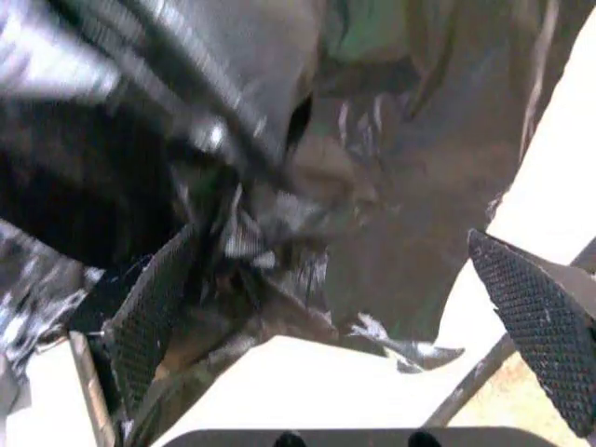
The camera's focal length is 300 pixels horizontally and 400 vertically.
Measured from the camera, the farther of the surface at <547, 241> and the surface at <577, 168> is the surface at <547, 241>.
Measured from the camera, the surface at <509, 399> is 52.0 cm away.
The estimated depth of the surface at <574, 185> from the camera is 33.8 cm.
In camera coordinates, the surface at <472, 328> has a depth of 46.0 cm.
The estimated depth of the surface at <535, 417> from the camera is 48.4 cm.
